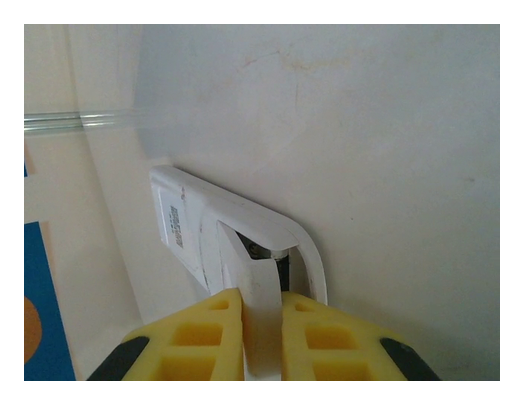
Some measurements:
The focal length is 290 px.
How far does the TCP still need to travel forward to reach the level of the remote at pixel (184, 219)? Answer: 5.8cm.
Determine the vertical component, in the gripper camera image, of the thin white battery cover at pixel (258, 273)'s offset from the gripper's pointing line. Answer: 1.9cm up.
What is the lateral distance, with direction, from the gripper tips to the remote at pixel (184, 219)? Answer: 4.0cm to the left.
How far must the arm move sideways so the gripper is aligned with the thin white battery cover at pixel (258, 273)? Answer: 0.2cm to the left.
